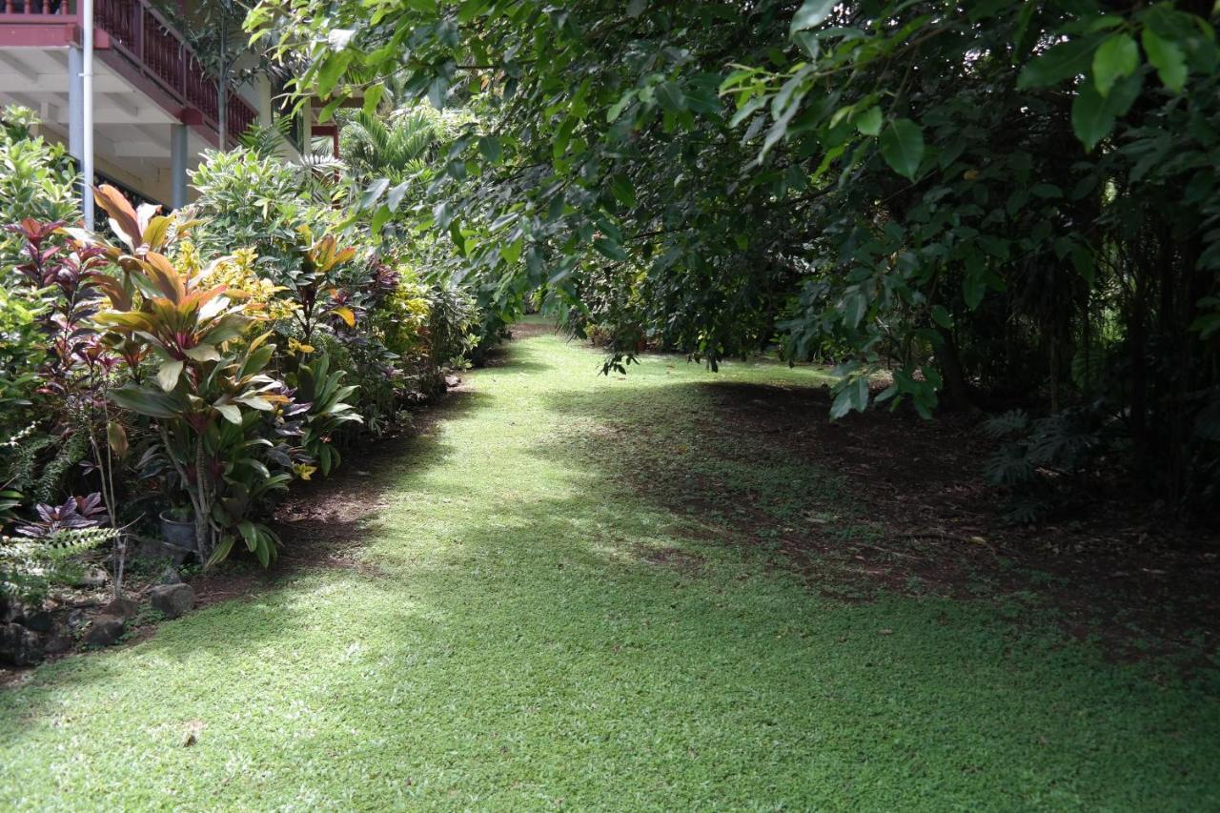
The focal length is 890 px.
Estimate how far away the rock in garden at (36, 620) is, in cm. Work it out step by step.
Opposite edges: (16, 616), (52, 628)
Physical span ~ 14.8 cm
Span in the image = sqrt((52 - 16)**2 + (628 - 616)**2) = 38 px
Depth = focal length * physical span / span in the image = 890 * 14.8 / 38 = 346.6 cm
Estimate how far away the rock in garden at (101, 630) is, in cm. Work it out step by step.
Opposite edges: (86, 630), (125, 630)
Physical span ~ 15.7 cm
Span in the image = 125 - 86 = 39 px
Depth = focal length * physical span / span in the image = 890 * 15.7 / 39 = 358.3 cm
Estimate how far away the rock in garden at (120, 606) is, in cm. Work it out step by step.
Opposite edges: (105, 605), (137, 611)
Physical span ~ 13.4 cm
Span in the image = sqrt((137 - 105)**2 + (611 - 605)**2) = 33 px
Depth = focal length * physical span / span in the image = 890 * 13.4 / 33 = 361.4 cm
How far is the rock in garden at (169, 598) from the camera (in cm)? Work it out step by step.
Opposite edges: (150, 600), (195, 600)
Physical span ~ 19.6 cm
Span in the image = 195 - 150 = 45 px
Depth = focal length * physical span / span in the image = 890 * 19.6 / 45 = 387.6 cm
